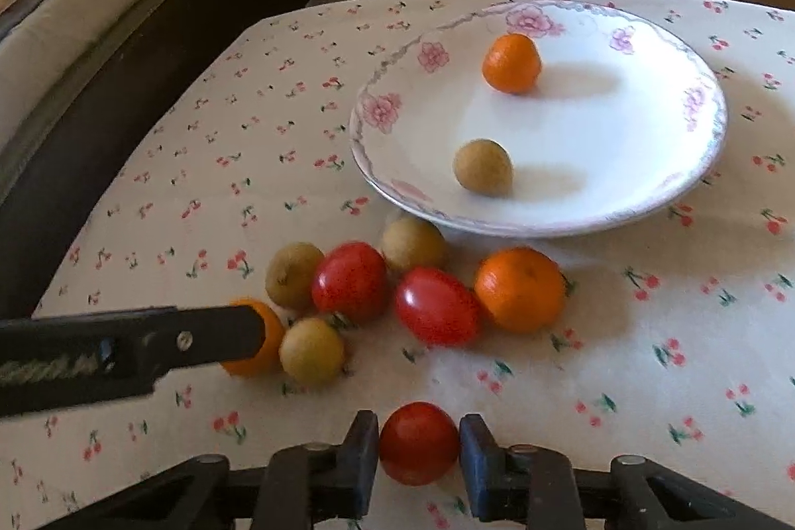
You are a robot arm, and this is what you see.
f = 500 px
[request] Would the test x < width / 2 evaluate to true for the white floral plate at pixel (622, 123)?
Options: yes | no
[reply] no
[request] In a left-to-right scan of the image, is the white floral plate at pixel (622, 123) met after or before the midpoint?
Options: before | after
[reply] after
